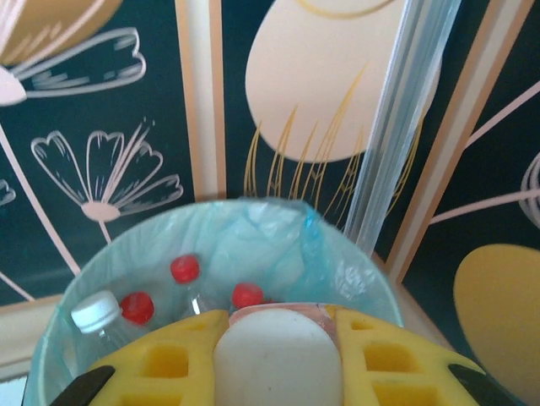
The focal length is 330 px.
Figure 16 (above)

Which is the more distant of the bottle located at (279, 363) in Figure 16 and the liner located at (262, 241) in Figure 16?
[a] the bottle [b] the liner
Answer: b
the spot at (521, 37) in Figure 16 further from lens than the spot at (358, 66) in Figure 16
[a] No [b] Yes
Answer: a
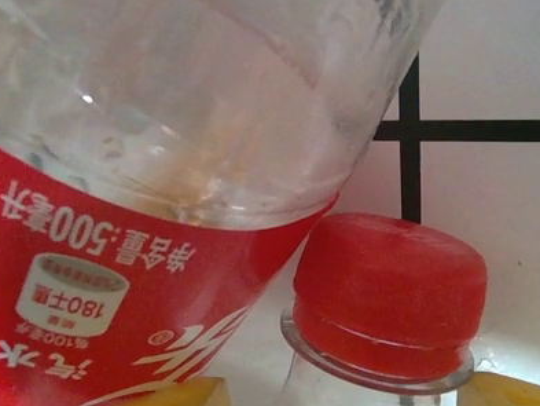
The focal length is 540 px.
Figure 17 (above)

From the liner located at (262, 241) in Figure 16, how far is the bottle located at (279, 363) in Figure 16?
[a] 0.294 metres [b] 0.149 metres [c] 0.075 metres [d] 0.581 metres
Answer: a
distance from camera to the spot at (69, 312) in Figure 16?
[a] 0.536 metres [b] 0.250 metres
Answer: b
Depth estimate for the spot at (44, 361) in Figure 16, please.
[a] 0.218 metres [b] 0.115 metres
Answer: a
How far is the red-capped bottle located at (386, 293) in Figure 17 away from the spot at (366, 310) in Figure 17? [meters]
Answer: 0.004 metres
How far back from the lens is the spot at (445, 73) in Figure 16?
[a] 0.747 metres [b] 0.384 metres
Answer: b
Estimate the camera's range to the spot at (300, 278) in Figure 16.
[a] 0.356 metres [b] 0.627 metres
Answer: a
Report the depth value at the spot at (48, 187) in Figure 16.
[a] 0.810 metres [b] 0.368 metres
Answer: b
